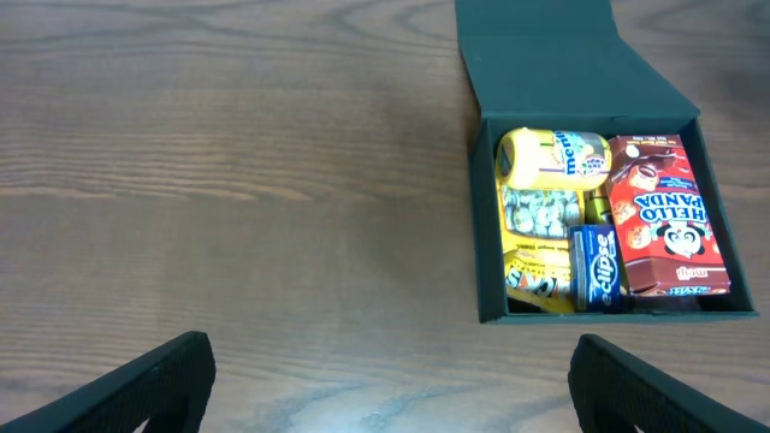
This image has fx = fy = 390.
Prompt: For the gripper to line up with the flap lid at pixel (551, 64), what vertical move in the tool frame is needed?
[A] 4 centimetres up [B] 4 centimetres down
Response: [A] 4 centimetres up

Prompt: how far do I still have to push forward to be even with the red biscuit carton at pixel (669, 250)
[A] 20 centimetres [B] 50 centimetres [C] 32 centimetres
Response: [A] 20 centimetres

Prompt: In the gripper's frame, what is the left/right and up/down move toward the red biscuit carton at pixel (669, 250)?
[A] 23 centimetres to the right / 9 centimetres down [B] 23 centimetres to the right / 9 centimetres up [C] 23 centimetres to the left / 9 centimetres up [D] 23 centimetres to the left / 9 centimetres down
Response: [A] 23 centimetres to the right / 9 centimetres down

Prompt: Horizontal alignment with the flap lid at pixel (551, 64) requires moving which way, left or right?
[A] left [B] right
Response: [B] right

